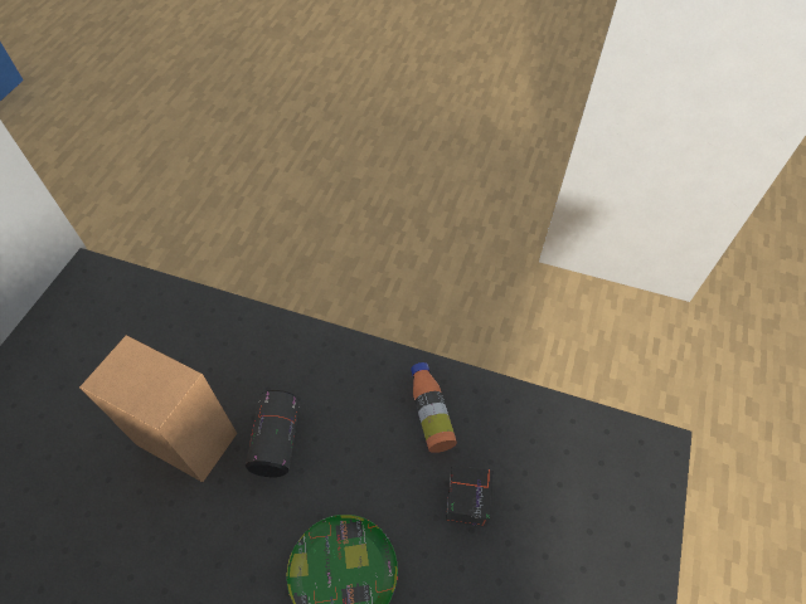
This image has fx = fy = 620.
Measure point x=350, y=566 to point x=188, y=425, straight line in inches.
About 12.1 inches
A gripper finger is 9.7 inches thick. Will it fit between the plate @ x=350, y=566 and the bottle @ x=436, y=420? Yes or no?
No
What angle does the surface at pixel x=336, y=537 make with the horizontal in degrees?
About 1 deg
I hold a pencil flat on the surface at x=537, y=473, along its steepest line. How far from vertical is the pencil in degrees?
About 90 deg
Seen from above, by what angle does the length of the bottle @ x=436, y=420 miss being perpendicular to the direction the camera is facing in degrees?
About 76 deg
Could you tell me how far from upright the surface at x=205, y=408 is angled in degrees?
About 0 deg
